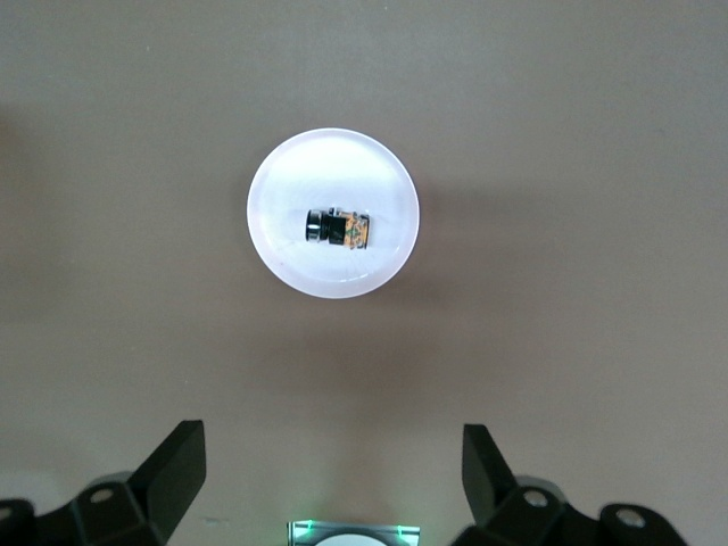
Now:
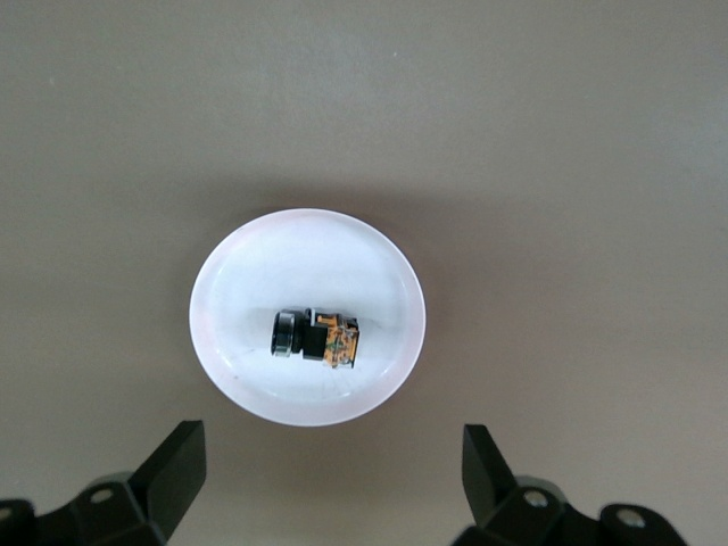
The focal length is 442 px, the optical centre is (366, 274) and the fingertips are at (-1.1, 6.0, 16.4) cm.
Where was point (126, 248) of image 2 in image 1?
[200, 167]
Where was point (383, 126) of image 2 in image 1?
[381, 64]
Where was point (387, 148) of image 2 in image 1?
[384, 80]
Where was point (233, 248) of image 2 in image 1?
[275, 162]
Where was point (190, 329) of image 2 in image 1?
[248, 224]
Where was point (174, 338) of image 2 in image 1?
[237, 235]
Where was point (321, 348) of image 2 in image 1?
[342, 234]
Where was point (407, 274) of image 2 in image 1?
[404, 178]
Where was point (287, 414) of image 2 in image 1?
[320, 291]
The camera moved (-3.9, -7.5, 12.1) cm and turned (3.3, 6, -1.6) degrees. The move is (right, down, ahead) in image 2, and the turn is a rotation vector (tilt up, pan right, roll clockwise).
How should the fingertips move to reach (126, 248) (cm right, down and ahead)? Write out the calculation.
In image 1: (200, 167)
Lens distortion: small
With the camera's turn undone = (200, 167) rotated by (-3.3, -6, 1.6) degrees = (150, 184)
Shift in y = 184 − 248 = -64 px
Pixels from centre = 184 − 274 = -90 px
Depth = (focal length × move down − pixels from centre × move ahead) / shift = (442 × (-7.5) − (-90) × 12.1) / (-64) = (-3315 − (-1089)) / (-64) = -2226 / (-64) = 34.8 cm
Right of the camera ≈ -19.1 cm
Down from the camera ≈ -2.1 cm
Offset = (right, down, depth) − fingertips = (-19.1, -2.1, 34.8) − (-1.1, 6.0, 16.4) = (-18.0, -8.1, 18.4) cm
Would closing now pinch that exact spot? no
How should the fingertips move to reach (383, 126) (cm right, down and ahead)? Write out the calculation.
In image 1: (381, 64)
Lens distortion: small
With the camera's turn undone = (381, 64) rotated by (-3.3, -6, 1.6) degrees = (340, 94)
Shift in x = 340 − 383 = -43 px
Pixels from centre = 340 − 366 = -26 px
Depth = (focal length × move right − pixels from centre × move ahead) / shift = (442 × (-3.9) − (-26) × 12.1) / (-43) = (-1723.8 − (-314.6)) / (-43) = -1409.2 / (-43) = 32.8 cm
Right of the camera = (x − centre x) × depth / focal length = (383 − 366) × 32.8 / 442 = 1.3 cm
Down from the camera = (y − centre y) × depth / focal length = (126 − 274) × 32.8 / 442 = -11.0 cm
Offset = (right, down, depth) − fingertips = (1.3, -11.0, 32.8) − (-1.1, 6.0, 16.4) = (2.4, -17.0, 16.4) cm
Would closing now pinch that exact spot? no
